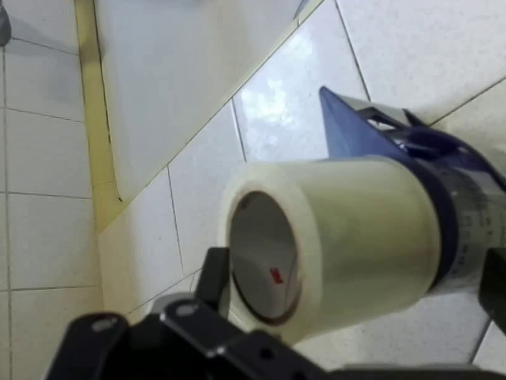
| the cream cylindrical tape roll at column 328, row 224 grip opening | 3 in |
